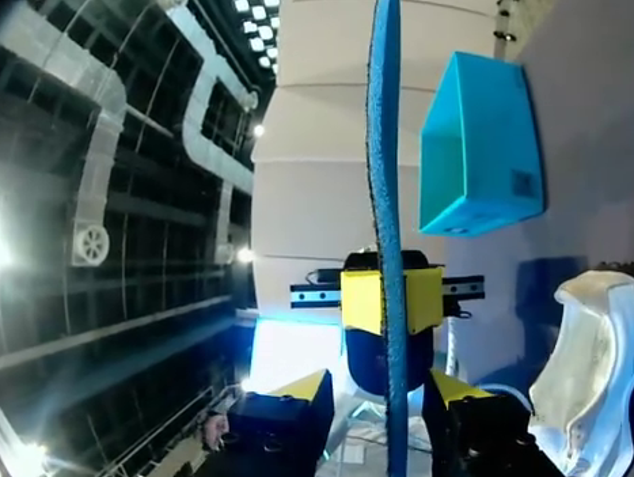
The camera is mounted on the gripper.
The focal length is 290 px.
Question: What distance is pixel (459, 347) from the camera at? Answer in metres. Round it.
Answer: roughly 0.69 metres

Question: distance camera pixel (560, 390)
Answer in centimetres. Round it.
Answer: roughly 17 centimetres

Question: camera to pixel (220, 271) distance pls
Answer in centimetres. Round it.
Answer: roughly 631 centimetres

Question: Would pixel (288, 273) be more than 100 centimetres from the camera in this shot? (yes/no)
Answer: yes

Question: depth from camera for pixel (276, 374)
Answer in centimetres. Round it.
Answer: roughly 183 centimetres

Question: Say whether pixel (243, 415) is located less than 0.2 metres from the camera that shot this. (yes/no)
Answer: yes

